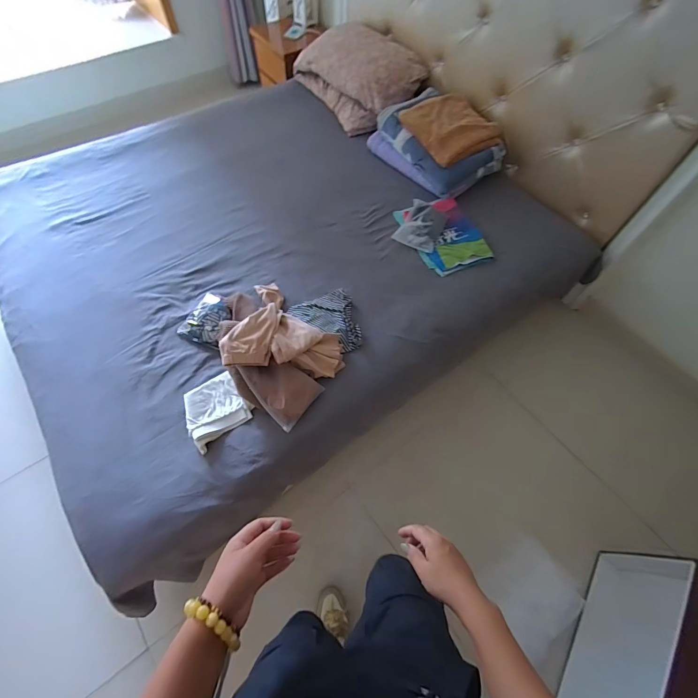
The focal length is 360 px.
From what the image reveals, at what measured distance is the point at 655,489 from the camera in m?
1.27

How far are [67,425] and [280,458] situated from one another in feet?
2.00

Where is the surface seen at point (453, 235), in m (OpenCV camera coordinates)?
(0.418, -0.453, 1.447)

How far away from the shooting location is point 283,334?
1107 millimetres

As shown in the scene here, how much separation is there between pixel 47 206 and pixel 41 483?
1135 mm

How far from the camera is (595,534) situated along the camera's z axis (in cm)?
129.0

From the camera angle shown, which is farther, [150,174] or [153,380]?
[150,174]

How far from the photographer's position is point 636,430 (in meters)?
1.29

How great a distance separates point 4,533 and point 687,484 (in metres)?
2.55

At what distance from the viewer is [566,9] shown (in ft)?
3.99

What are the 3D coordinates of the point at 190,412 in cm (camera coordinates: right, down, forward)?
(-46.1, 18.5, 105.6)

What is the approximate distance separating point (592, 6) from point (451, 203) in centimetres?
69.8

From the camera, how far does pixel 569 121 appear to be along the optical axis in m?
1.39

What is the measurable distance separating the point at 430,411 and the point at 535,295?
77.5 cm

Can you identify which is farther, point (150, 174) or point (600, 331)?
point (150, 174)

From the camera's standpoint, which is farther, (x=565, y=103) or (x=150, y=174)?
(x=150, y=174)

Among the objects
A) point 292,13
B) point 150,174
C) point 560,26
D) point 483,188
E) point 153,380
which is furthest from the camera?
point 292,13

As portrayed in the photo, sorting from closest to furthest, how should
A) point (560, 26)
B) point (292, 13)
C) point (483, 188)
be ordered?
point (560, 26) < point (483, 188) < point (292, 13)

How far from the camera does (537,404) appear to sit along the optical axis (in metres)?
1.59

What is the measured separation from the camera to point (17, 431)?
1.53 meters

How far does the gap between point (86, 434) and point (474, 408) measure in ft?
5.02

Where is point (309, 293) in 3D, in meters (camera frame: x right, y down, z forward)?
(-0.144, -0.201, 1.323)

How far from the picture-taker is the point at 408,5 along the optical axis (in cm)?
161.2
